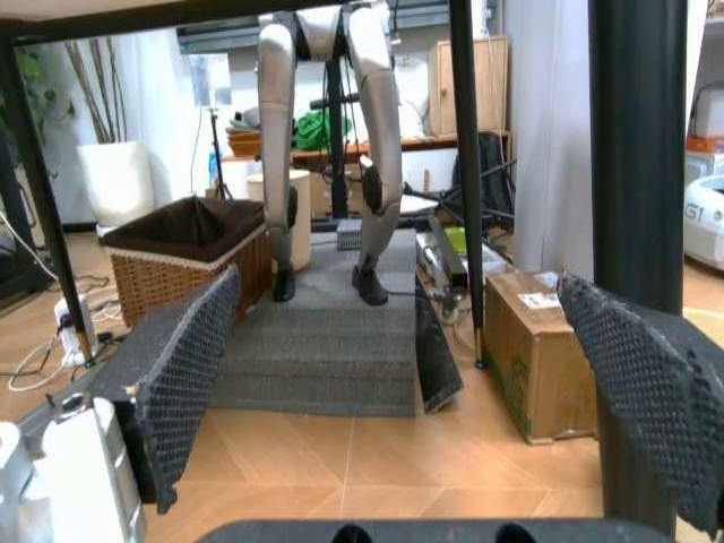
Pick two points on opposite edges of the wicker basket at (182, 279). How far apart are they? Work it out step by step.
Real size ≈ 45.2 cm
Endpoints: (118, 288), (270, 269)
Apparent size = sqrt((270 - 118)^2 + (288 - 269)^2) = 153 px
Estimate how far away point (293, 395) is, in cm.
92.7
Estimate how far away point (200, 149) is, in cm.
259.3
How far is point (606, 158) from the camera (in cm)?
23.0
